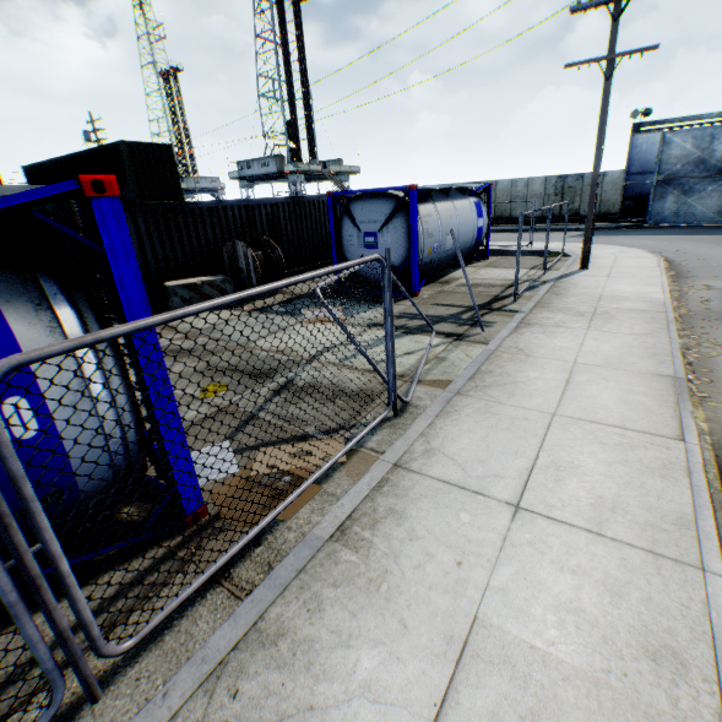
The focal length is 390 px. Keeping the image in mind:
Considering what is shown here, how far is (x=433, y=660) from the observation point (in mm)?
2540

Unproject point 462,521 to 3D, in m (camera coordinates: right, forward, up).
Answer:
(0.93, 3.55, -1.45)

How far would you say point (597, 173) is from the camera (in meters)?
12.1

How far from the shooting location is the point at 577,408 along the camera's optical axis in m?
5.13

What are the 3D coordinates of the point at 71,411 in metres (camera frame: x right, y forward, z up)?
(-2.02, 2.81, -0.35)

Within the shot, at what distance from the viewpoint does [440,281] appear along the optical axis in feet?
42.9

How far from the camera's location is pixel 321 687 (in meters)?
2.46

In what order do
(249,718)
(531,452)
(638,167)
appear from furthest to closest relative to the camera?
(638,167)
(531,452)
(249,718)

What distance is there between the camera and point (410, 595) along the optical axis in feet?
9.69

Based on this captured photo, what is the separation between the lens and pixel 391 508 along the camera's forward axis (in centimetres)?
378

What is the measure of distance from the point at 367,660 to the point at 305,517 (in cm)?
138

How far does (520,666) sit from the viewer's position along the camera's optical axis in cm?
246

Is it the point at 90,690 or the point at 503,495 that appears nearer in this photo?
the point at 90,690

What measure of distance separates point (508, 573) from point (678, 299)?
10.4 m

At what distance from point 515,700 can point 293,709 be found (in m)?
1.30

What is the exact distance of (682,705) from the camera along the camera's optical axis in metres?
2.21

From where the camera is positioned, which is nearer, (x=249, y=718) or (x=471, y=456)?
(x=249, y=718)

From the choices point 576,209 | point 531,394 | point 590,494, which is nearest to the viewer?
point 590,494

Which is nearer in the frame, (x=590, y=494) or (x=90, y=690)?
(x=90, y=690)

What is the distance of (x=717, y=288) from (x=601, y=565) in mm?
11627

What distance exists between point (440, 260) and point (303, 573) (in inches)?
446

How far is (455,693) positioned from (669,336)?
7502 mm

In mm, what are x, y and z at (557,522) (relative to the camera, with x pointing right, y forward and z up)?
(1735, 3450, -1423)
